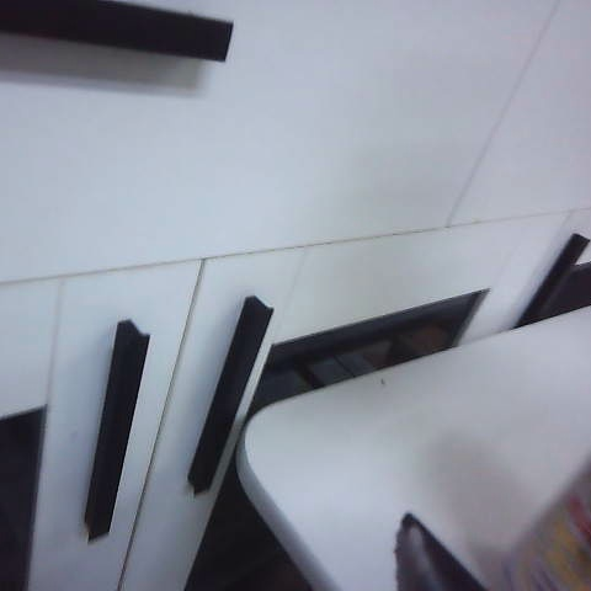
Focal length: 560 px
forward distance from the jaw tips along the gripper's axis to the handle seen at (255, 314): 20 centimetres.
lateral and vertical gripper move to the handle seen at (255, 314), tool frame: Right: 2 centimetres and down: 8 centimetres.
